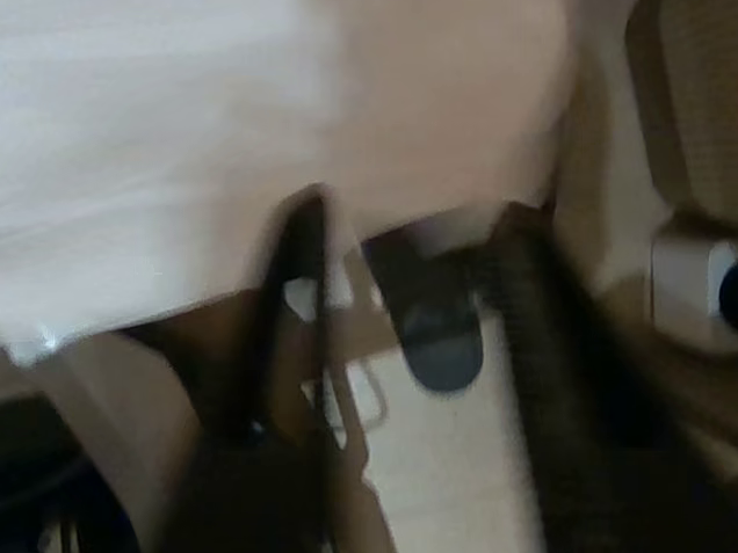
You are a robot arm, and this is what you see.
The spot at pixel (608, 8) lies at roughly 79.4 cm from the camera.
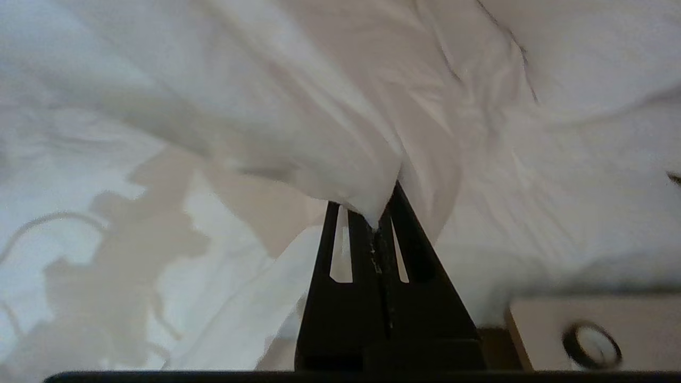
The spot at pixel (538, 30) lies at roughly 49.5 cm from the camera.
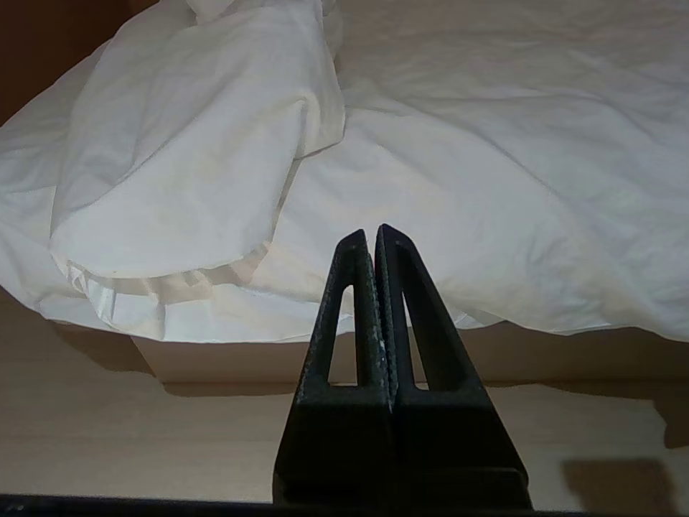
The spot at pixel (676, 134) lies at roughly 54.6 cm from the camera.
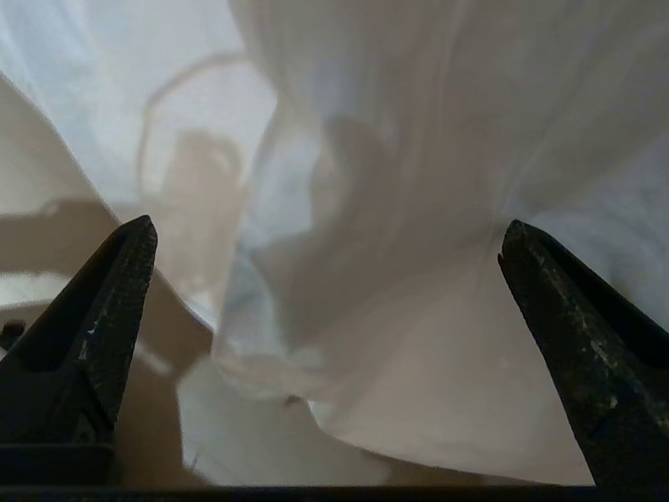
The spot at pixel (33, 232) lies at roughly 78.6 cm from the camera.
